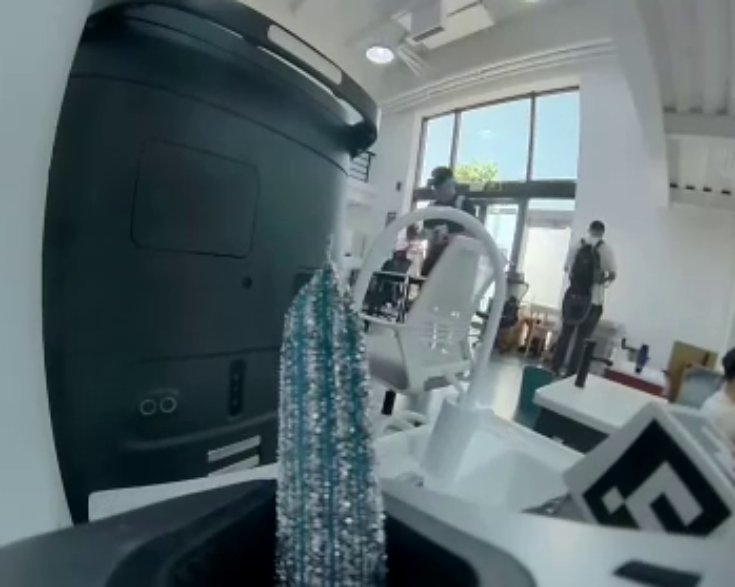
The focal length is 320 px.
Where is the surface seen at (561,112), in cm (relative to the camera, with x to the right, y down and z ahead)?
(338.3, -308.1, 477.1)

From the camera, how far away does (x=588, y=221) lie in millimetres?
4432

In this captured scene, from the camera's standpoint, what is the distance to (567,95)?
4.631m

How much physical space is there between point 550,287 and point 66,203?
5.806 metres

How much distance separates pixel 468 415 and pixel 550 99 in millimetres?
6502

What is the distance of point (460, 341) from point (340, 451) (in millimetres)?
1291

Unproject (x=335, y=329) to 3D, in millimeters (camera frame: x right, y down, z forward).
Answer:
(-8, 9, 79)

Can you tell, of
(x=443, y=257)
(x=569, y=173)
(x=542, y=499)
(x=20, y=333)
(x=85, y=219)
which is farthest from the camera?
(x=569, y=173)

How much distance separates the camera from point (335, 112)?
1.556 ft

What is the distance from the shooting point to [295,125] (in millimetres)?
436

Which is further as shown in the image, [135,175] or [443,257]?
[443,257]

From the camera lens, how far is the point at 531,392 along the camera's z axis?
255.5 centimetres

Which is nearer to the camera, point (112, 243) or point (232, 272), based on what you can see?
point (112, 243)

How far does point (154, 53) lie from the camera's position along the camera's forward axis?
25.5 cm

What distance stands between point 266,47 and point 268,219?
0.223 meters

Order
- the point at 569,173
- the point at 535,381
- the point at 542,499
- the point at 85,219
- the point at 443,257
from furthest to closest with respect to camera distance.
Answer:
the point at 569,173, the point at 535,381, the point at 443,257, the point at 542,499, the point at 85,219

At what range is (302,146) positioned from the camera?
0.460m

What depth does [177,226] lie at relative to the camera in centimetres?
31.9

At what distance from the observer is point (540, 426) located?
967 millimetres

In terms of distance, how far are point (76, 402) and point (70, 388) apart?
2.0cm

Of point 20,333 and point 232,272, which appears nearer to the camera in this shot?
point 20,333

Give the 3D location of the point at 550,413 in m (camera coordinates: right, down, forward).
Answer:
(0.608, 0.377, 0.944)

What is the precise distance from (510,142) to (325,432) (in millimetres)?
6773
